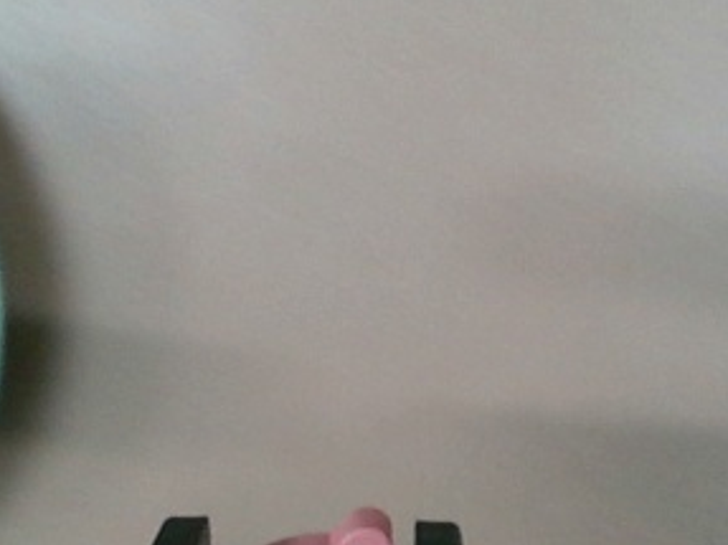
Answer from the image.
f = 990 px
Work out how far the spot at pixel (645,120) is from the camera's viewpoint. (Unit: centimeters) 27.2 cm
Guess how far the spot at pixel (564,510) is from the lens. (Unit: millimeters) 291 mm
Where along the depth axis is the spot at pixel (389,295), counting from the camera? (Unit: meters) 0.286 m
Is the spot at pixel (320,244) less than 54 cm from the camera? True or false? true
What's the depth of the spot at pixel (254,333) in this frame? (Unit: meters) 0.291 m
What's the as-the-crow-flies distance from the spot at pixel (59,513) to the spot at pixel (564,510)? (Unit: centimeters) 15.3 cm
